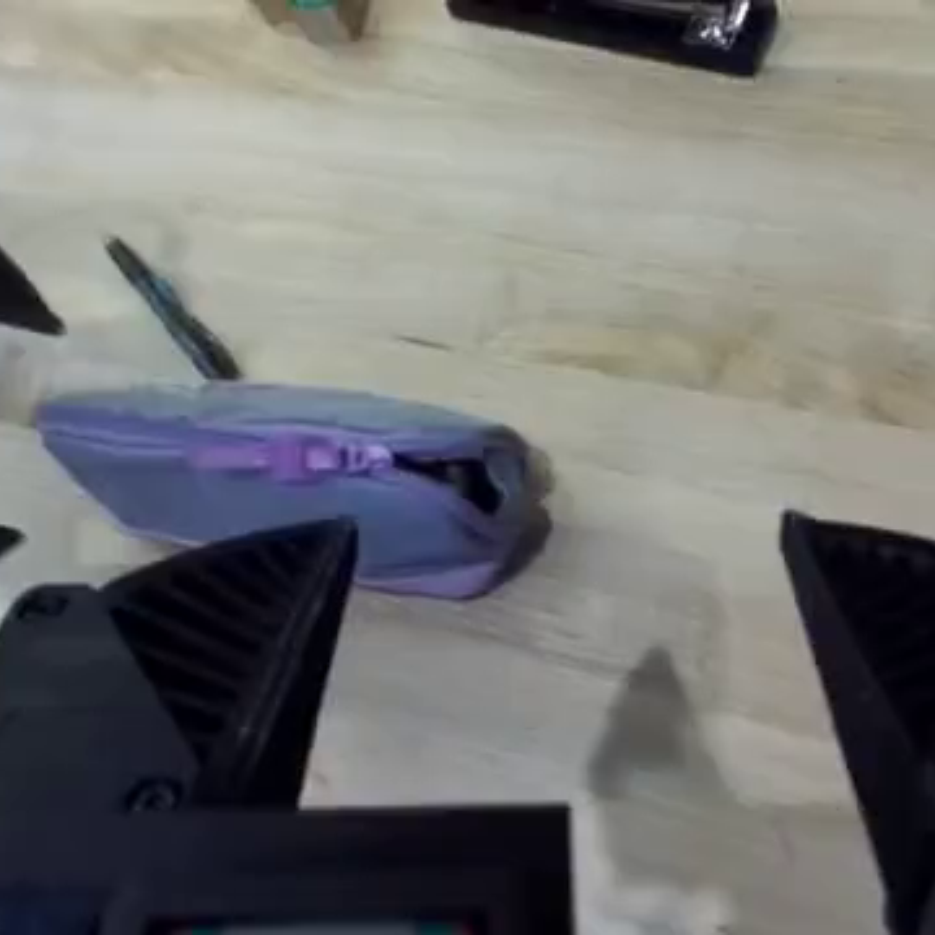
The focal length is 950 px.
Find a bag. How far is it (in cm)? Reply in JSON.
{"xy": [214, 463], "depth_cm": 37.7}
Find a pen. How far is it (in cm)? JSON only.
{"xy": [196, 341], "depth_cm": 50.6}
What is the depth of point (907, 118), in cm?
46.0
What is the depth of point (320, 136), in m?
0.541
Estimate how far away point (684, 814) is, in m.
0.384
